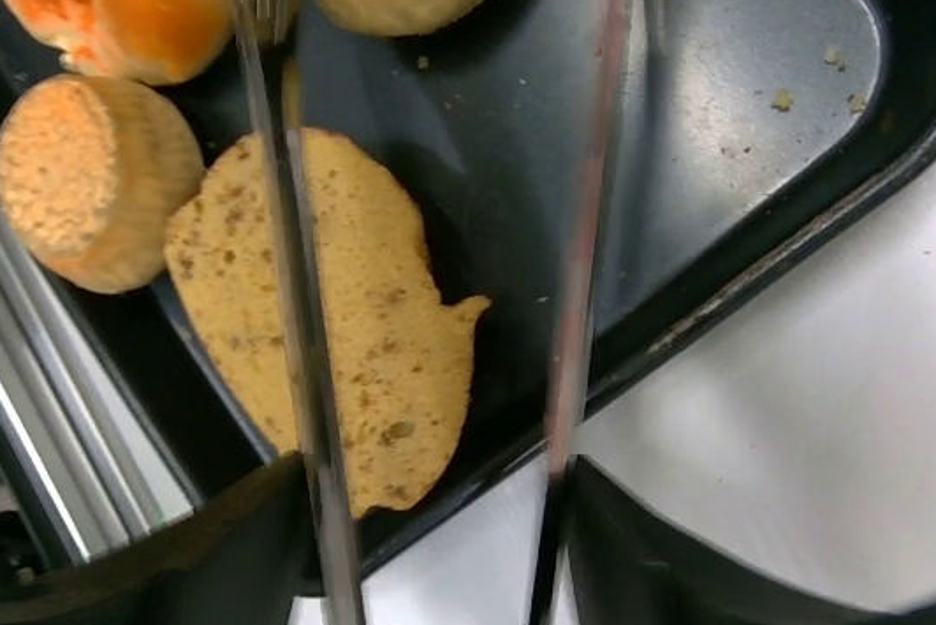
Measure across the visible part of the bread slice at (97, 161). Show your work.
Physical size ≈ 6.0 cm
Edge pixels: (51, 268), (131, 84)
Size in pixels = √((131 − 51)² + (268 − 84)²) = 201 px
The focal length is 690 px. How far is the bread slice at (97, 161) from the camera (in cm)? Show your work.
Distance = focal length × physical size ÷ size in pixels = 690 × 6.0 ÷ 201 = 20.6 cm
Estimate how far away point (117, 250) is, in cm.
20.1
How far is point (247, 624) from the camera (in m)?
0.10
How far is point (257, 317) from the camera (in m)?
0.20
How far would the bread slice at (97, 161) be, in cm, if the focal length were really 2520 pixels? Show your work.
Distance = focal length × physical size ÷ size in pixels = 2520 × 6.0 ÷ 201 = 75.2 cm
